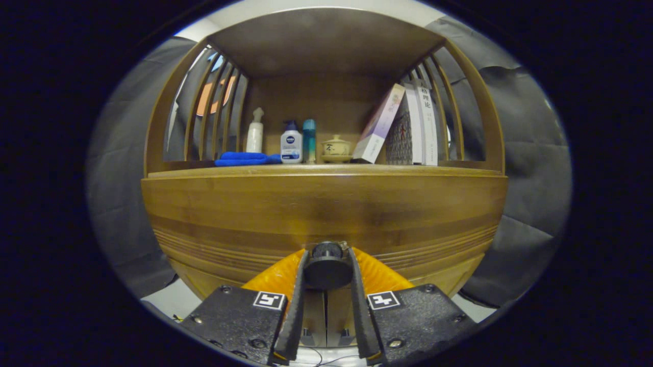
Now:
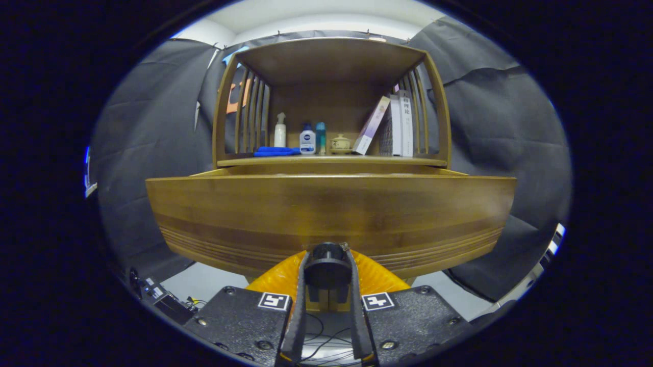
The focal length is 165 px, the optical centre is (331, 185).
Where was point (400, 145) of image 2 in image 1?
[422, 149]
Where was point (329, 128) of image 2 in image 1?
[321, 128]
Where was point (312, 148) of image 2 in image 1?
[297, 154]
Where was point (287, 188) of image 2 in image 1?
moved
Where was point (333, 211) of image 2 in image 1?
moved
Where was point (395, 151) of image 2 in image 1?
[415, 157]
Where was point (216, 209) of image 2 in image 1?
moved
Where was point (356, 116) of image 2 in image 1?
[356, 115]
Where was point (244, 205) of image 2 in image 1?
moved
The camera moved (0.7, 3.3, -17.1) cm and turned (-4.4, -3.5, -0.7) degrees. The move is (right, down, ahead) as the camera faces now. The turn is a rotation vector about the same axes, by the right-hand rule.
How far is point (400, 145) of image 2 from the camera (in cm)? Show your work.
Match in image 1: (422, 149)
Lens distortion: too large to triangulate
Depth by eye ~ 47.1 cm
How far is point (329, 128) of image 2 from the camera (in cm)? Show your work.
Match in image 1: (321, 128)
Lens distortion: too large to triangulate
Depth by eye ~ 61.6 cm
